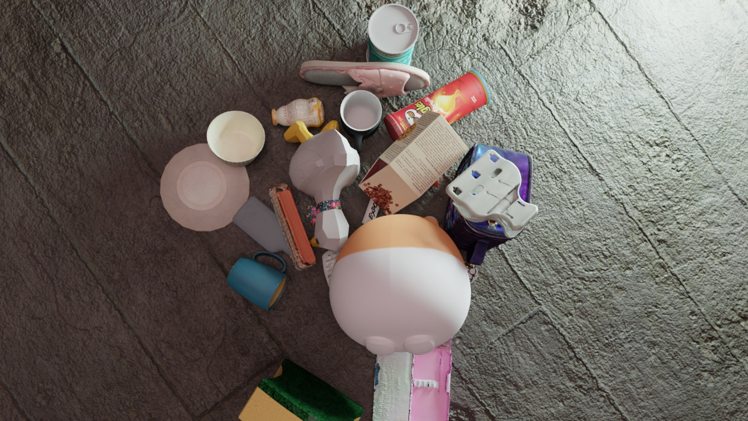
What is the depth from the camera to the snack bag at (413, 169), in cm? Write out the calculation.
Edges: (373, 203), (451, 127)
True size across the view ~ 21.7 cm
Size in pixels = sqrt((451 - 373)**2 + (203 - 127)**2) = 109 px
Focal length ~ 540 px
Depth = focal length * true size / size in pixels = 540 * 21.7 / 109 = 107.5 cm
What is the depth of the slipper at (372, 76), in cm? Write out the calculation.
Edges: (299, 75), (430, 80)
True size across the view ~ 27.2 cm
Size in pixels = sqrt((430 - 299)**2 + (80 - 75)**2) = 131 px
Depth = focal length * true size / size in pixels = 540 * 27.2 / 131 = 112.1 cm
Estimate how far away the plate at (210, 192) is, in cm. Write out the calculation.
Edges: (160, 187), (249, 187)
True size across the view ~ 19.0 cm
Size in pixels = 249 - 160 = 89 px
Depth = focal length * true size / size in pixels = 540 * 19.0 / 89 = 115.3 cm
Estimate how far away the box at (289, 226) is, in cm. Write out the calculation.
Edges: (277, 184), (306, 268)
True size across the view ~ 18.1 cm
Size in pixels = sqrt((306 - 277)**2 + (268 - 184)**2) = 89 px
Depth = focal length * true size / size in pixels = 540 * 18.1 / 89 = 109.8 cm
